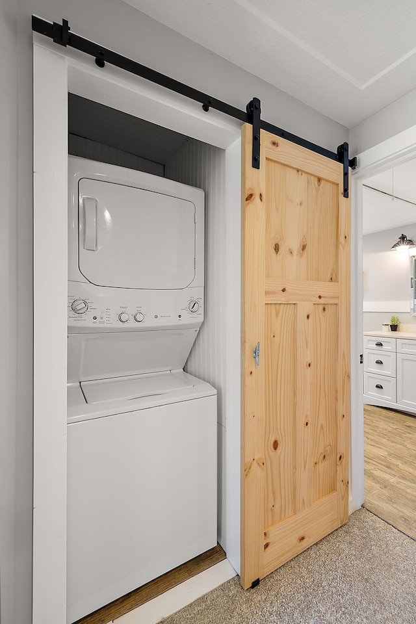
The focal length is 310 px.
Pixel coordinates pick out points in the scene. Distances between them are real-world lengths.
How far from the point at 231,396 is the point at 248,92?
1467 millimetres

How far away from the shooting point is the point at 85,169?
1327 mm

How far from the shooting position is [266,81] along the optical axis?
1.54 metres

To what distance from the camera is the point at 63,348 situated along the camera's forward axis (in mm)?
1050

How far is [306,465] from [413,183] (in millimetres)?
2754

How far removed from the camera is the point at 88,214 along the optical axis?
1339 millimetres

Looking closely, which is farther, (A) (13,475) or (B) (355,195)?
(B) (355,195)

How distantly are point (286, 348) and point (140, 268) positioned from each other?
82 centimetres

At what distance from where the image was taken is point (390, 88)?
158 cm

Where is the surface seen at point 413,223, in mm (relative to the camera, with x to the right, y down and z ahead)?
(2713, -1174, 4090)

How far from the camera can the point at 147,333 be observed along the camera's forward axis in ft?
5.17

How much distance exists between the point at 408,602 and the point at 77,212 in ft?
7.22

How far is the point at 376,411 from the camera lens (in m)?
3.80

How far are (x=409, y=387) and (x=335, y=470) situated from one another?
2.39 m

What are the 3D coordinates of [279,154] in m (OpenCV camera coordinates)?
(0.34, -0.76, 1.49)

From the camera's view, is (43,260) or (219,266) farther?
(219,266)

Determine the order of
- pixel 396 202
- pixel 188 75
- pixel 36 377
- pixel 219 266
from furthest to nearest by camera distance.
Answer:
pixel 396 202
pixel 219 266
pixel 188 75
pixel 36 377

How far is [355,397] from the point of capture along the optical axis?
194 cm

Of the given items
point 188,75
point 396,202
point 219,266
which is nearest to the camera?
point 188,75

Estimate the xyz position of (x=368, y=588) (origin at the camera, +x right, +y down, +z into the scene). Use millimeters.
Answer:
(728, 1256, 1404)

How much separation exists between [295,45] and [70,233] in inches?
49.5

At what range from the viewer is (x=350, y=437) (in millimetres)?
1909
